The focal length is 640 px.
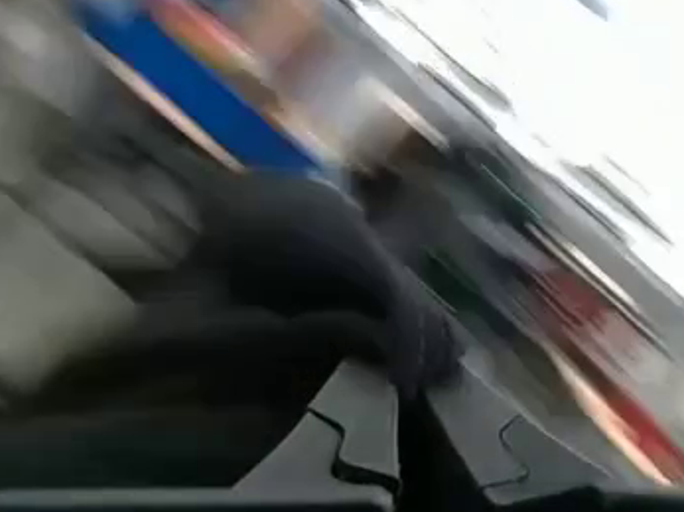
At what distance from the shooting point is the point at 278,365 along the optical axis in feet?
0.33

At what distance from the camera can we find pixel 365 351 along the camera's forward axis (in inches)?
3.69

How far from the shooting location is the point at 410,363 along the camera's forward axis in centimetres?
8.7

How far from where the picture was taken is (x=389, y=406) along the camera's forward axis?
3.03 inches

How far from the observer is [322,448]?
0.07 metres

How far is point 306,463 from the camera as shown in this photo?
0.206 feet

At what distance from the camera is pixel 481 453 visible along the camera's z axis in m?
0.07

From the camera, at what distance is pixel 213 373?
0.10m

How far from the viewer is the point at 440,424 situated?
0.07 metres

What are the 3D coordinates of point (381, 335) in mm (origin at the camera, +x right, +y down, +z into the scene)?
(6, 12, 93)
